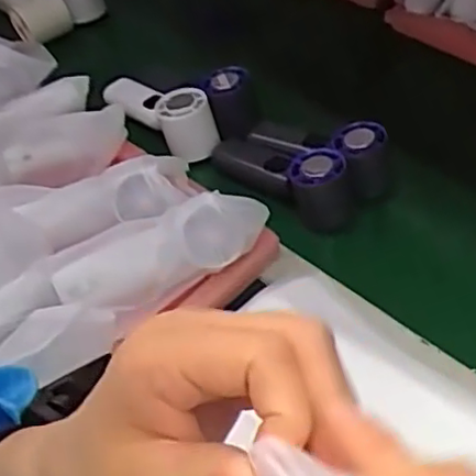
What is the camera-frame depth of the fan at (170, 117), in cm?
69.7
